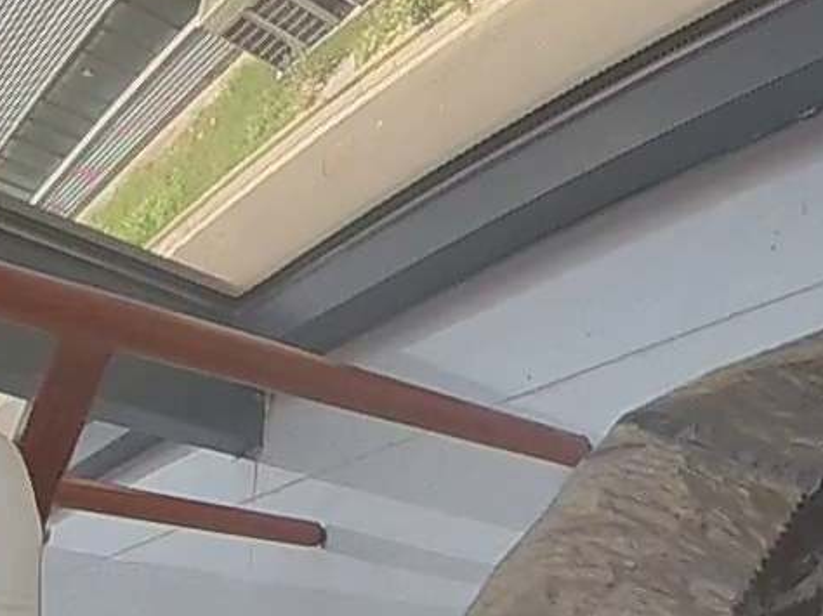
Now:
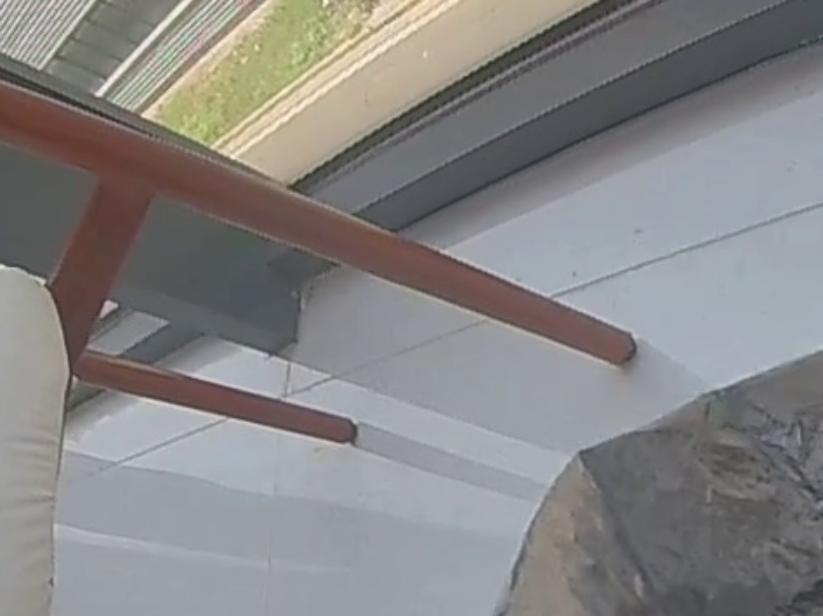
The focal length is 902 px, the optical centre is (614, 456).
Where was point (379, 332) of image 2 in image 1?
[343, 435]
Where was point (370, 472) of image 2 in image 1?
[339, 570]
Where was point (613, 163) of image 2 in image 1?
[564, 264]
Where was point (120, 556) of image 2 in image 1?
out of view
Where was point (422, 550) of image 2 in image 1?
out of view
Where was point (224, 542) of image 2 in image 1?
out of view
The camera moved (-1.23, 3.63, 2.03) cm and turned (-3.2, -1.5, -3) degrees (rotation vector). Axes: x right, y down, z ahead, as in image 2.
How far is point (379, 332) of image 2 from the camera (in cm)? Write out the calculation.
Same point in image 1: (343, 435)
Lens distortion: small
Corrected for the turn = (343, 435) rotated by (3.2, 1.5, 3) degrees = (370, 371)
Disparity in y = 371 - 332 = 39 px
Pixels from centre = 371 - 456 = -85 px
Depth = (focal length × move down - pixels from centre × move ahead) / disparity = (902 × 3.63 - (-85) × 2.03) / 39 = (3274.26 - (-172.55)) / 39 = 3446.81 / 39 = 88.4 cm
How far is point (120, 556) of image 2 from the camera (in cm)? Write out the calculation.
Same point in image 1: out of view, so can't triangulate
Estimated depth ≈ 119.0 cm
